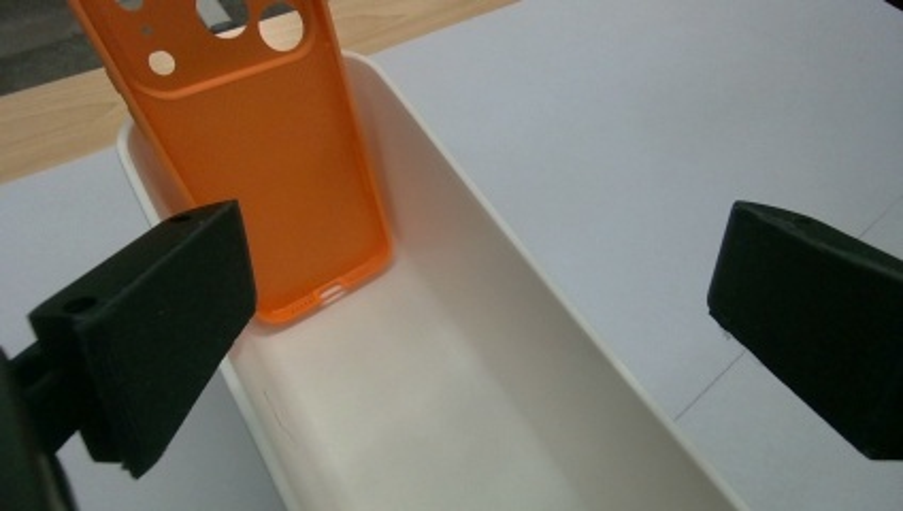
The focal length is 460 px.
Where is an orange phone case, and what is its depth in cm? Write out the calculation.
Position in the image: (245, 120)
Endpoints: (166, 167), (344, 81)
Apparent size = √((344 − 166)² + (167 − 81)²) = 198 px
True size ≈ 7.3 cm
Distance = focal length × true size / apparent size = 460 × 7.3 / 198 = 17.0 cm
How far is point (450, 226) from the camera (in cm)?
18.6
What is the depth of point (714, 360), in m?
0.241
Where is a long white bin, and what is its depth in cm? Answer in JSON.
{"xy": [439, 399], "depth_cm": 21.3}
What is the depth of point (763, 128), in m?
0.339
